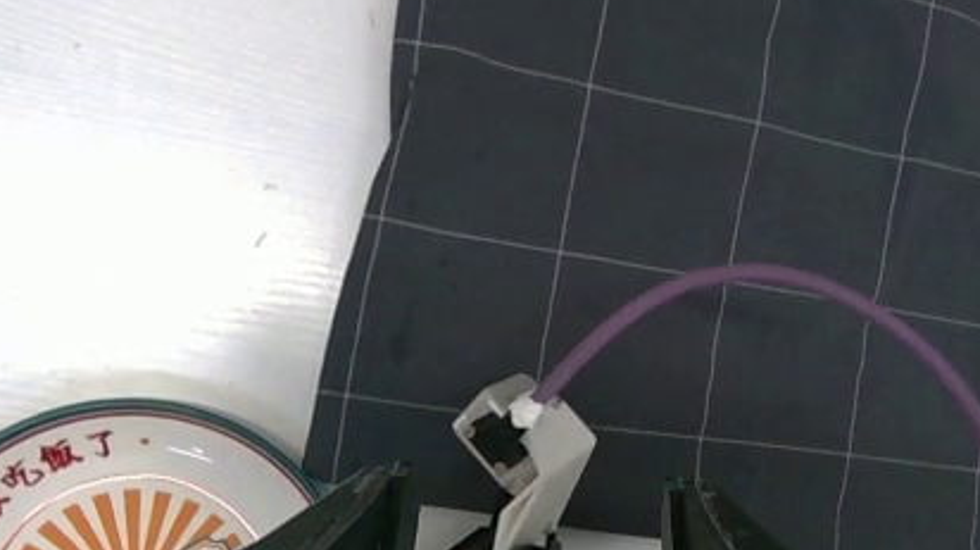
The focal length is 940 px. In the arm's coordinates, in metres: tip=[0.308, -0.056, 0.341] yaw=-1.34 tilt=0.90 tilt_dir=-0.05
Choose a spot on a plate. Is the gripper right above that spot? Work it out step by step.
Plate: at (98, 501)
Where the gripper would land: (344, 401)
Gap right in the picture ≈ -0.111 m
Gap up in the picture ≈ -0.046 m
Picture right, in the arm's axes = (cos(yaw), sin(yaw)) = (cos(-1.34), sin(-1.34)) = (0.229, -0.973)
Picture up, in the arm's axes = (-sin(yaw), cos(yaw)) = (0.973, 0.229)
Move = gap right · picture right + gap up · picture up = -0.111 · (0.229, -0.973) + (-0.046) · (0.973, 0.229) = (-0.070, 0.097) m
Target = tip + move = (0.308, -0.056) + (-0.070, 0.097) = (0.238, 0.041) m
Distance to move = √((-0.070)² + 0.097²) = 0.120 m
Lined up (within 0.02 m)? 0.120 ≥ 0.02, so no
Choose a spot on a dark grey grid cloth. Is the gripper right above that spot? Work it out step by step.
Dark grey grid cloth: at (679, 58)
Where the gripper would land: (344, 401)
Gap right in the picture ≈ 0.172 m
Gap up in the picture ≈ 0.182 m
Picture right, in the arm's axes = (cos(yaw), sin(yaw)) = (cos(-1.34), sin(-1.34)) = (0.229, -0.973)
Picture up, in the arm's axes = (-sin(yaw), cos(yaw)) = (0.973, 0.229)
Move = gap right · picture right + gap up · picture up = 0.172 · (0.229, -0.973) + 0.182 · (0.973, 0.229) = (0.216, -0.126) m
Target = tip + move = (0.308, -0.056) + (0.216, -0.126) = (0.524, -0.182) m
Distance to move = √(0.216² + (-0.126)²) = 0.250 m
Lined up (within 0.02 m)? 0.250 ≥ 0.02, so no
